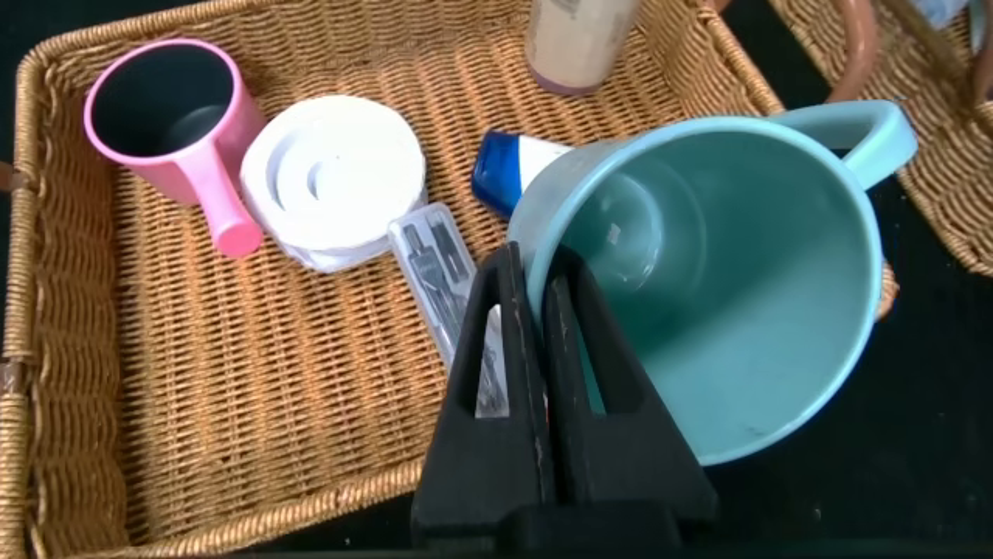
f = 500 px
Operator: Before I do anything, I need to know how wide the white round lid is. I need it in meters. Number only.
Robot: 0.101
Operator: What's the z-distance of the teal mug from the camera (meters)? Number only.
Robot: 0.161
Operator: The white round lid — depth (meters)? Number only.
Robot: 0.296
